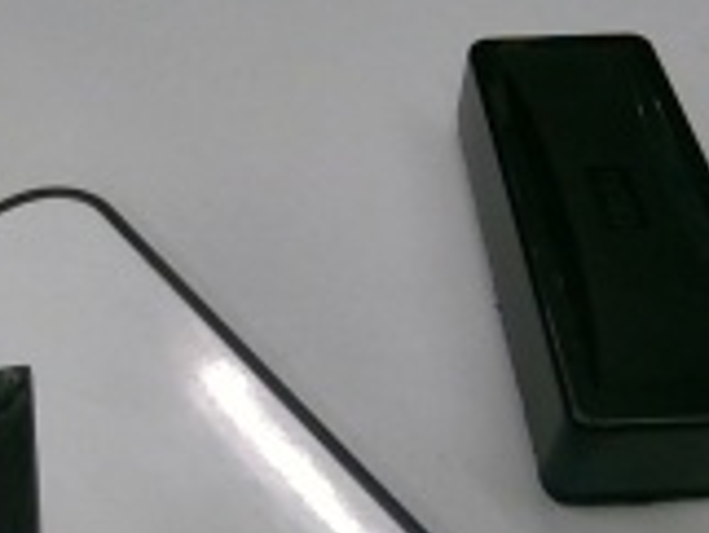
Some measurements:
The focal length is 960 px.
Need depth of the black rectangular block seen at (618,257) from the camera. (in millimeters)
207 mm
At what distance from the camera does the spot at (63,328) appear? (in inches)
8.7 in
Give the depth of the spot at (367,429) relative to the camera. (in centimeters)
20.9 cm
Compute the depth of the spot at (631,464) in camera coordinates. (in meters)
0.187 m
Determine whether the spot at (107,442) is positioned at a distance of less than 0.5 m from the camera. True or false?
True
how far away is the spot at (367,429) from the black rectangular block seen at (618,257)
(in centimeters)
6.5 cm
